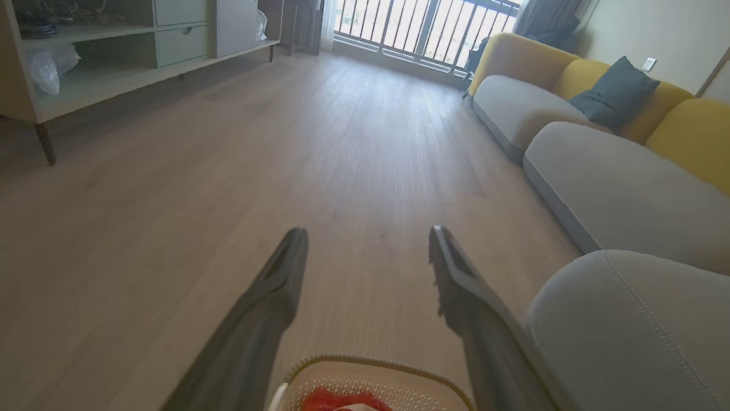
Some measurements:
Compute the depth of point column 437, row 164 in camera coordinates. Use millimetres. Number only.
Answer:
1519
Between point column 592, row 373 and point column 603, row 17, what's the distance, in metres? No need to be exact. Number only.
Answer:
3.05
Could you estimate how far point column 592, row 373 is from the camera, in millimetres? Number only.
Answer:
476
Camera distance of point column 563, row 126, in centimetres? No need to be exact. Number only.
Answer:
139
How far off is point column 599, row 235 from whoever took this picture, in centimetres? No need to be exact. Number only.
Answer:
101
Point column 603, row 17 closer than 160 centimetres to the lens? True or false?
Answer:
False.
